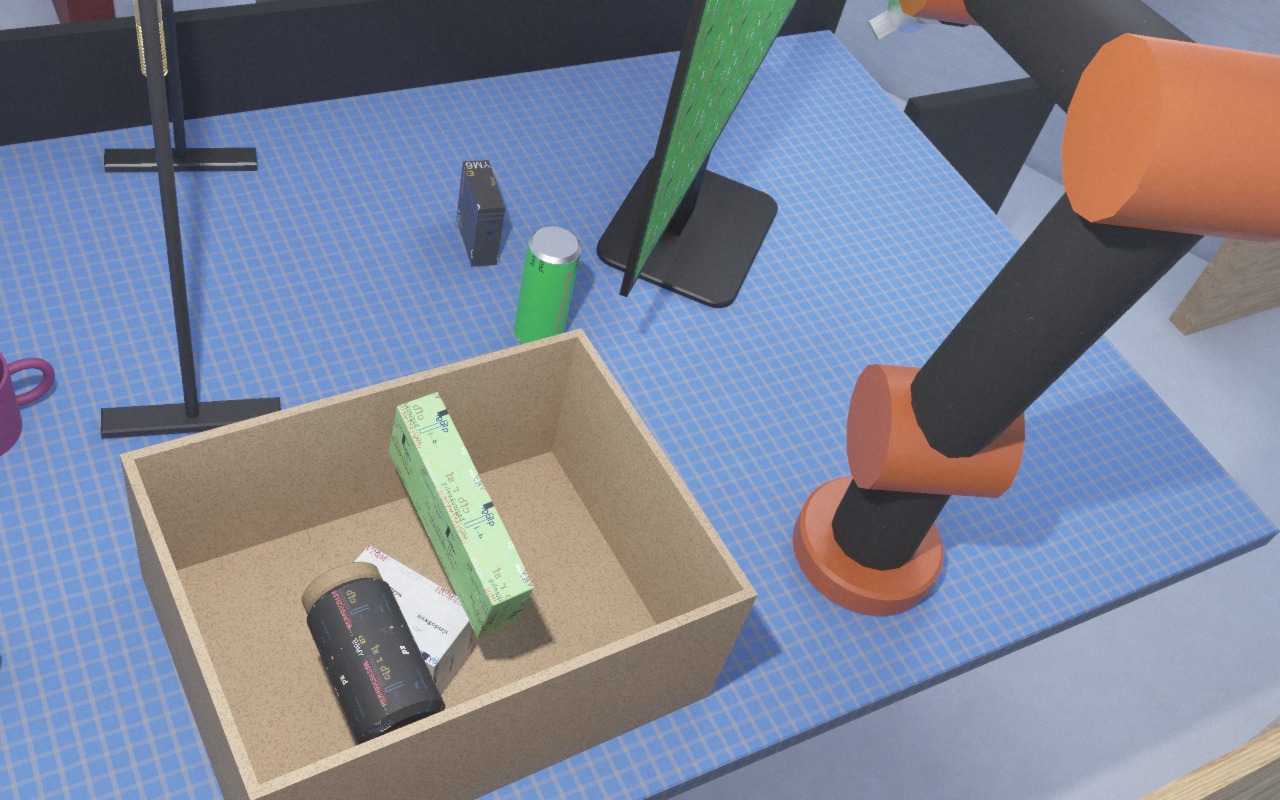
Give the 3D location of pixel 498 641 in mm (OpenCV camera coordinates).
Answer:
(-124, 211, 1124)

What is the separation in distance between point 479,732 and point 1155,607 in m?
1.89

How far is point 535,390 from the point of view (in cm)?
117.7

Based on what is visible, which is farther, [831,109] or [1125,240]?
[831,109]

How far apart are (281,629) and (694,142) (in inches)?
23.06

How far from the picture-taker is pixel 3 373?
3.768 ft

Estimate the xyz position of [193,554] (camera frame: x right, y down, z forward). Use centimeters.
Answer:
(-38.3, 13.2, 110.4)

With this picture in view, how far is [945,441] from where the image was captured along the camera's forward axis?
3.454 ft

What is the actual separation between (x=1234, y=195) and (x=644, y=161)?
0.94 metres

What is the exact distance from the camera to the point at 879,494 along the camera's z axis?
1144 mm

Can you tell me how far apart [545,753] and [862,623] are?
0.34 metres

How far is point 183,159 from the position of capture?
1.43m

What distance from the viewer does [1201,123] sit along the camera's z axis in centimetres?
71.2

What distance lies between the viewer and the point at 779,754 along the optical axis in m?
2.11

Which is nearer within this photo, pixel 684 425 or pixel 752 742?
pixel 752 742

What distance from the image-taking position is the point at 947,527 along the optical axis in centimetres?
130.9

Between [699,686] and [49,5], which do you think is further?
[49,5]
